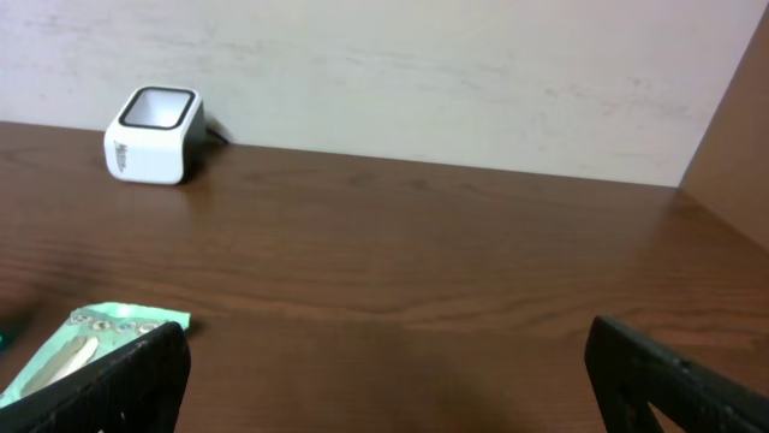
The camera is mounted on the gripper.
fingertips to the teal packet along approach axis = 0.135m.
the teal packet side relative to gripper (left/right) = Left.
